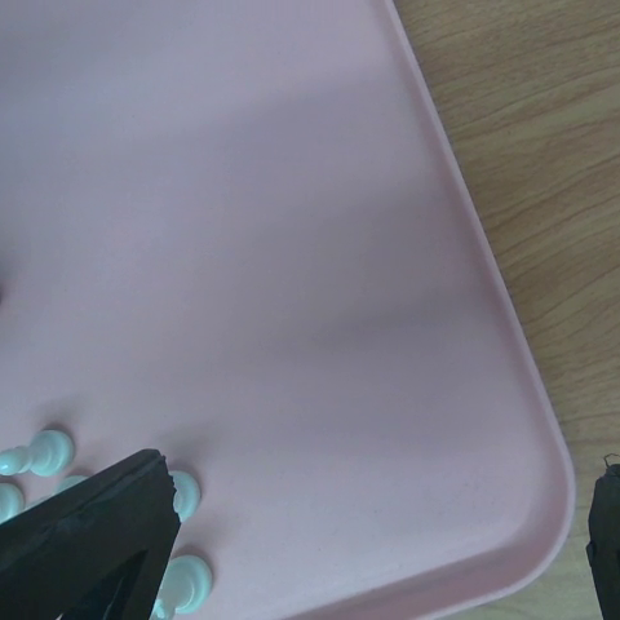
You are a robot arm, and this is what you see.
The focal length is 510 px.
The forward distance from the fingertips along the approach axis to the pink tray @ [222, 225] is 10.9 centimetres.
Along where the gripper points, the separation between its tips and the white pawn @ [48, 455] is 6.3 centimetres.
The gripper's vertical error to the pink tray, expressed in its own frame, is 1.9 centimetres up.
